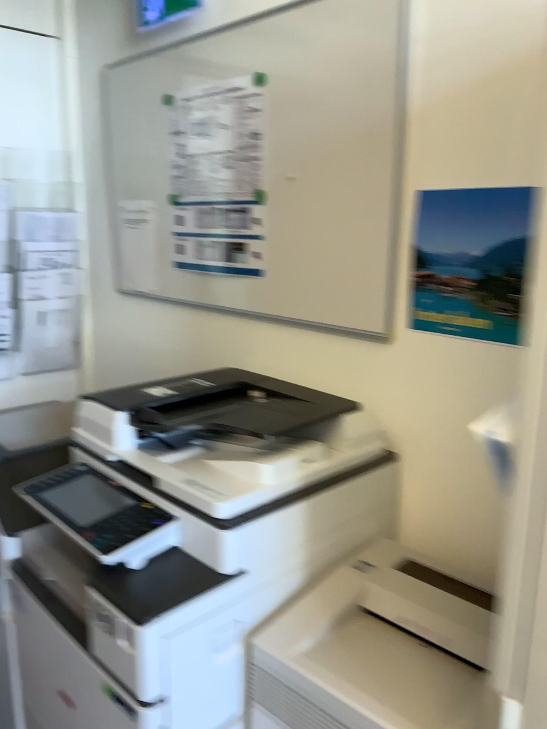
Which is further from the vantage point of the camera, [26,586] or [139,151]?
[139,151]

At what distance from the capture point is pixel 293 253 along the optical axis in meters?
1.55

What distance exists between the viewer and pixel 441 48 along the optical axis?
3.83 ft

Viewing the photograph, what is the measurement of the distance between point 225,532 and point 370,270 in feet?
2.18

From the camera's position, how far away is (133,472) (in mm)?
1170

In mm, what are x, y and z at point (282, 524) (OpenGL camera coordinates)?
(19, -330, -1202)

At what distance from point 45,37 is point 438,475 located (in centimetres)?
198

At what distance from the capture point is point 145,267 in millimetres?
2055

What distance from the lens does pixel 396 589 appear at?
111cm

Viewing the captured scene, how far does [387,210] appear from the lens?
131cm

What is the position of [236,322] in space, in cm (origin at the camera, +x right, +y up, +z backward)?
(-10, 10, -178)

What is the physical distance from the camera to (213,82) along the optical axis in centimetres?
173

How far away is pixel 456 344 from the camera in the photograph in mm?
1291

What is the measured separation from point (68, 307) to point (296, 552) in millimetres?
1499

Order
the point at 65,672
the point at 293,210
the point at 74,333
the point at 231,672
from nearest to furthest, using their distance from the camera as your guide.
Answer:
the point at 231,672
the point at 65,672
the point at 293,210
the point at 74,333

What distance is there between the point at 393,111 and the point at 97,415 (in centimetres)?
100

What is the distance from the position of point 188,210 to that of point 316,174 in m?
0.47

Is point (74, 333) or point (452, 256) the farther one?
point (74, 333)

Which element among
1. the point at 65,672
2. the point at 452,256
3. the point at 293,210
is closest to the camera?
the point at 452,256

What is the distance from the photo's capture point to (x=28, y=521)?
1.57 meters

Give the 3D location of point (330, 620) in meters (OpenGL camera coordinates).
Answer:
(0.11, -0.49, -1.12)

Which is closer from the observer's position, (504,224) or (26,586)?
(504,224)

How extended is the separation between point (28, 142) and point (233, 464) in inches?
62.8
